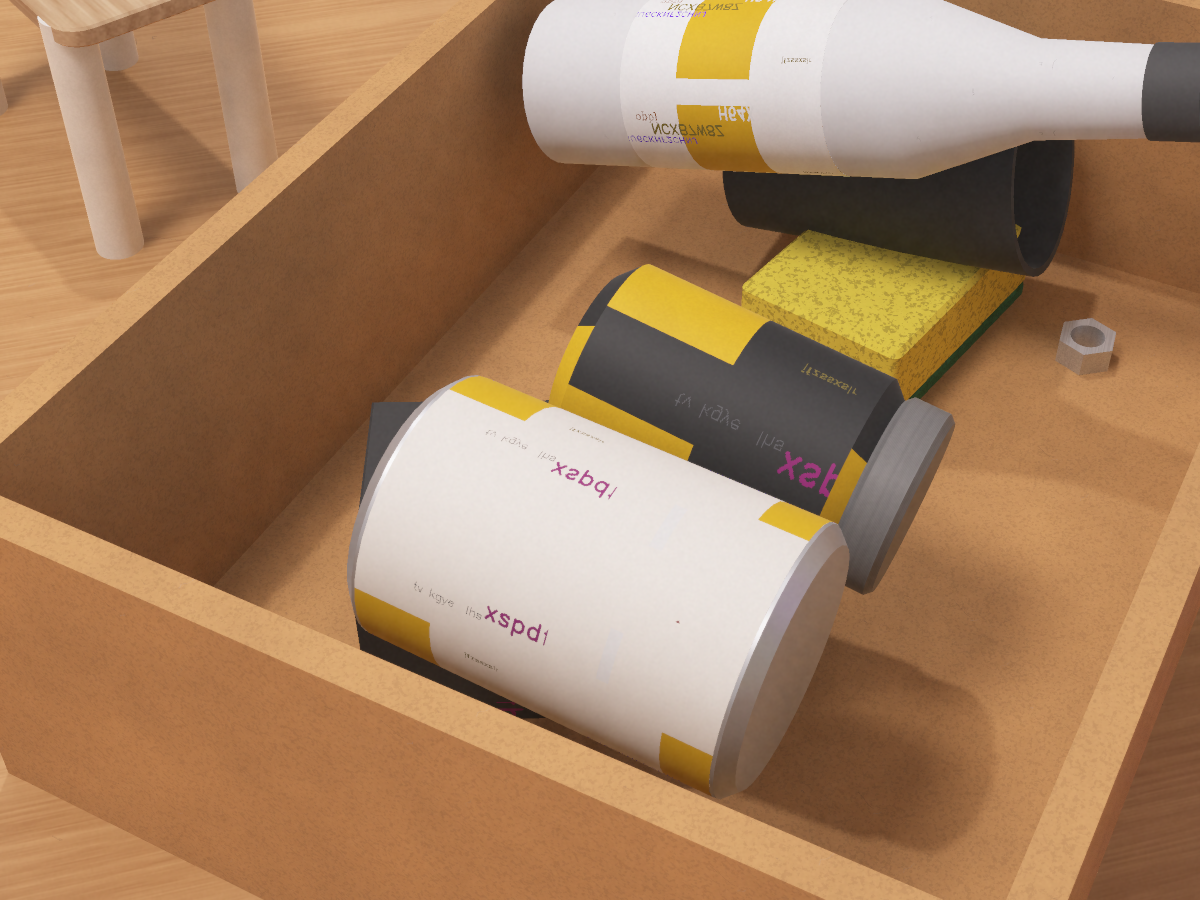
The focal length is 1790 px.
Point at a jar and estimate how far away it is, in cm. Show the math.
Location: (756, 408)
Endpoints: (588, 308), (917, 511)
Span in pixels = sqrt((917 - 588)**2 + (511 - 308)**2) = 387 px
Physical span ~ 10.7 cm
Distance from the camera = focal length * physical span / span in pixels = 1790 * 10.7 / 387 = 49.5 cm
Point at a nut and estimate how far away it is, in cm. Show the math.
Location: (1085, 346)
Endpoints: (1059, 340), (1111, 352)
Span in pixels = sqrt((1111 - 1059)**2 + (352 - 340)**2) = 53 px
Physical span ~ 1.9 cm
Distance from the camera = focal length * physical span / span in pixels = 1790 * 1.9 / 53 = 64.2 cm
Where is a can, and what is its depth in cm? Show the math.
Location: (597, 581)
Endpoints: (366, 490), (812, 676)
Span in pixels = sqrt((812 - 366)**2 + (676 - 490)**2) = 483 px
Physical span ~ 12.5 cm
Distance from the camera = focal length * physical span / span in pixels = 1790 * 12.5 / 483 = 46.3 cm
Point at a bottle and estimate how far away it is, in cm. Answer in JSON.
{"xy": [833, 86], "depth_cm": 57.7}
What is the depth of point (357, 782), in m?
0.436
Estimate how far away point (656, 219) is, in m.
0.733
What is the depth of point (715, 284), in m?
0.702
